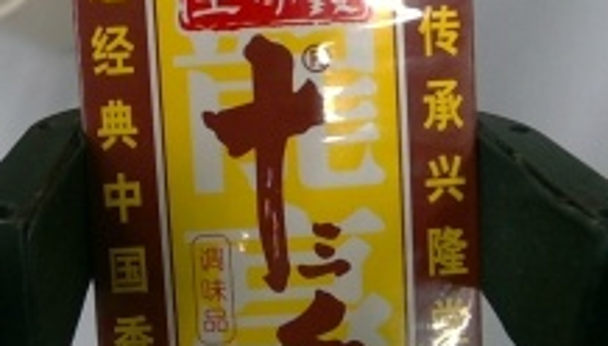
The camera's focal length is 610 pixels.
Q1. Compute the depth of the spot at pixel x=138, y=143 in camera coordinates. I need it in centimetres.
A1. Around 7.9 cm.

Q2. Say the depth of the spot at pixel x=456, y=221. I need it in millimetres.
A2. Around 87 mm.

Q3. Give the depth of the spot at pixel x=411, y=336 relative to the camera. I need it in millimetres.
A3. Around 89 mm.

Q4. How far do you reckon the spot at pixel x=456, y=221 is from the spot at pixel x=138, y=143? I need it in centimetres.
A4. Around 4.4 cm.

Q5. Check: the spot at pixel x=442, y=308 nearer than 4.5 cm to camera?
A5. No.

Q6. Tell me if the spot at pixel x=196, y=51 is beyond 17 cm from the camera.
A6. No.

